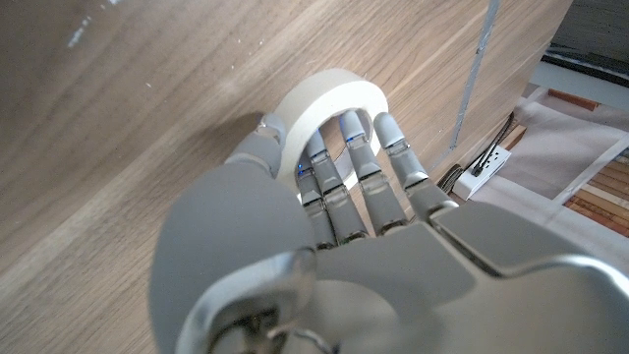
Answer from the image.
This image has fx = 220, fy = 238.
How much farther from the camera is the point at x=409, y=67 than the wooden table at x=117, y=117? It's 9.0 cm farther away.
The point at x=423, y=141 is less than 62 cm from camera, true? Return a boolean. True
Next: the point at x=83, y=202 or the point at x=98, y=88, which is closer to the camera? The point at x=98, y=88 is closer to the camera.
The point at x=68, y=50 — depth? Roughly 8.3 cm.
Distance of the point at x=133, y=248 from the lens? Estimated at 14.6 cm.
In this picture, how far from the camera is the point at x=135, y=28? The point at x=135, y=28 sits about 8.9 cm away.
Estimate how far the point at x=68, y=50 lies from the wooden table at x=117, y=117 in the physical scene. About 2.6 cm apart.
